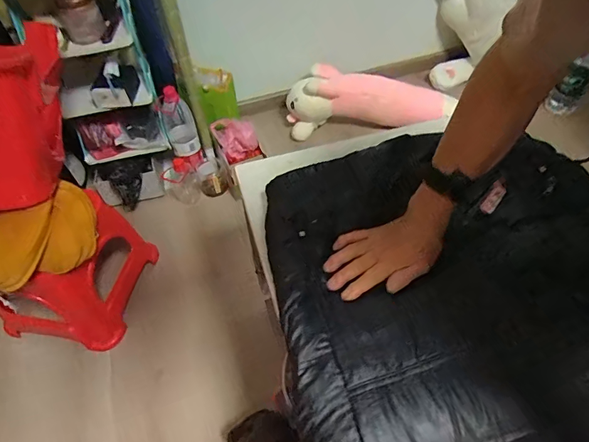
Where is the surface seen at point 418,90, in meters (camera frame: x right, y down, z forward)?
(0.434, -0.459, 1.402)

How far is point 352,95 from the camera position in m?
1.386

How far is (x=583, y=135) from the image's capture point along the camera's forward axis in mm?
563

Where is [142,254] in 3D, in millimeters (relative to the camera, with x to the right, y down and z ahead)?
(-403, 90, 1034)

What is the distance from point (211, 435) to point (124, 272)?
45.4cm

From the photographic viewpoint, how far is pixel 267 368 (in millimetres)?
1022

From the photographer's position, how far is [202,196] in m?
1.263

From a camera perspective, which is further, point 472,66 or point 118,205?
point 472,66

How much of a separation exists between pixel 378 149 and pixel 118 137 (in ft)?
2.648

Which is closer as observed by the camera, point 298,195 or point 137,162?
point 298,195

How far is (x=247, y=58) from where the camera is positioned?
127.9cm

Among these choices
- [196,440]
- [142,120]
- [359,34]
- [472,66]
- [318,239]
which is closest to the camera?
[318,239]

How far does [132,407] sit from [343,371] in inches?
27.12

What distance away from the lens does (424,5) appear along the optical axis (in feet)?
4.741

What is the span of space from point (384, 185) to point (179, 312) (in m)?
0.692

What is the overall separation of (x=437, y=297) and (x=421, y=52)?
4.602 ft

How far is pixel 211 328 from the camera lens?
1.032 meters

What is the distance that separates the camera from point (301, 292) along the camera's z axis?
1.682 ft

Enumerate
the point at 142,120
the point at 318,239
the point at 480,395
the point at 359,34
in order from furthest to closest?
the point at 359,34, the point at 142,120, the point at 318,239, the point at 480,395

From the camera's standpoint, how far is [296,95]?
4.531 ft

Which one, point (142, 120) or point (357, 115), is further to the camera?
point (357, 115)

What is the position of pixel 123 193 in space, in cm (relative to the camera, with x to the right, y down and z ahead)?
(-50.1, -8.2, 114.7)

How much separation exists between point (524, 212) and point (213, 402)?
2.625 feet
